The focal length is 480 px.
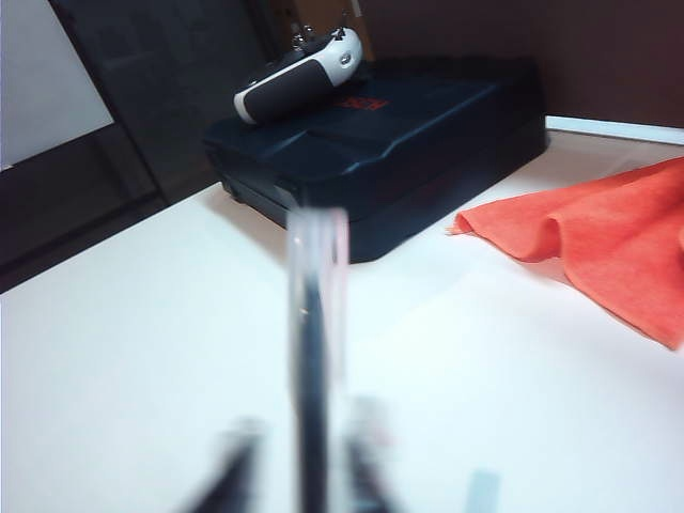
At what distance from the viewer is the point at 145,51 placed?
2453 millimetres

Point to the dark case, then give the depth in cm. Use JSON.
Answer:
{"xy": [395, 133], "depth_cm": 42.6}

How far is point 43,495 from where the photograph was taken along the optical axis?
326 mm

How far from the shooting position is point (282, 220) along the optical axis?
534mm

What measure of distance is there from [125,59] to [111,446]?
251.2cm

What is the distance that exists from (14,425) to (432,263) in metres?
0.372

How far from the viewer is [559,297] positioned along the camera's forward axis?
1.074ft

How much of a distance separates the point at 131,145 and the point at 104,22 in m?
0.577

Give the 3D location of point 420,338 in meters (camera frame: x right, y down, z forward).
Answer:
(0.050, 0.058, 0.337)

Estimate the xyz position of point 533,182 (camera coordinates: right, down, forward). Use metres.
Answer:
(0.177, -0.069, 0.464)

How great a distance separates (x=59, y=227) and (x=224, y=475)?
2.460m

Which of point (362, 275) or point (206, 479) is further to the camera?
point (362, 275)

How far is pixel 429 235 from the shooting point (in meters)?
0.444

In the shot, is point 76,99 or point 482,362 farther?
point 76,99

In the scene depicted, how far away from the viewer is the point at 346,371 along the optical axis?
33.3 cm

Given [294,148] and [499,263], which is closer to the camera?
[499,263]

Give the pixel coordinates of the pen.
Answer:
(313, 352)

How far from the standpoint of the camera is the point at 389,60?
66.9 cm

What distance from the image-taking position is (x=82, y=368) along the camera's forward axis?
1.452ft

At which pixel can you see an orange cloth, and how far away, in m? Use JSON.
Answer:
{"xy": [609, 235], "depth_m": 0.335}
